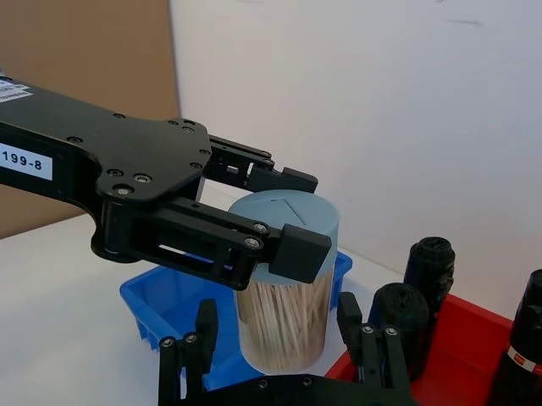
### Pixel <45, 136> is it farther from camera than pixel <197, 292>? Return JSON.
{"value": false}

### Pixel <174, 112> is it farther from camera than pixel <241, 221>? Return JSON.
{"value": true}

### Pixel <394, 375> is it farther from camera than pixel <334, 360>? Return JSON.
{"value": false}

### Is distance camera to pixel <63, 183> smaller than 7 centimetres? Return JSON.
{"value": false}

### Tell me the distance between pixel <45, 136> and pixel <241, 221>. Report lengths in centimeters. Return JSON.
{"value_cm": 7.3}

